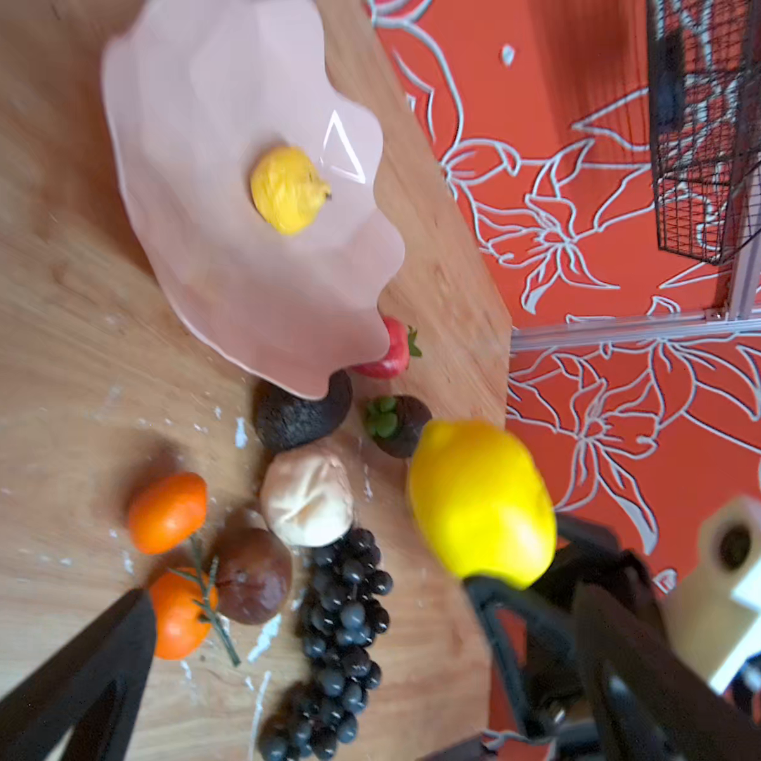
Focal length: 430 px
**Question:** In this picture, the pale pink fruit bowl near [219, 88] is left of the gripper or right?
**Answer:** left

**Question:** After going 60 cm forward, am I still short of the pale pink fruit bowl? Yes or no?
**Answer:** no

